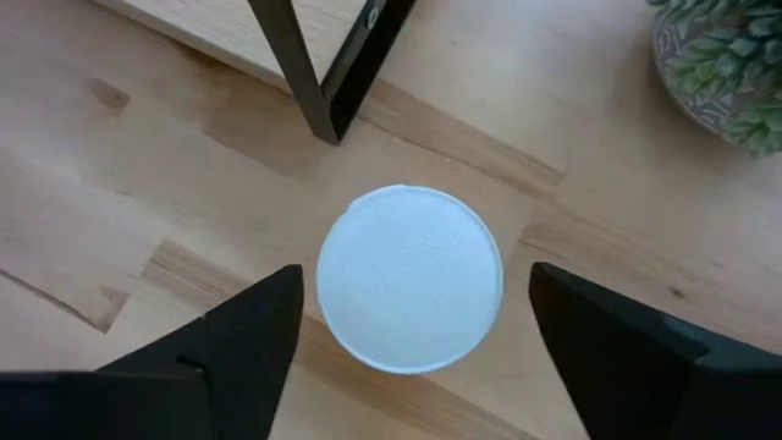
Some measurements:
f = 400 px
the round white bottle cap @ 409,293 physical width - 1.8 inches
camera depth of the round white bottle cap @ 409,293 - 3.8 inches
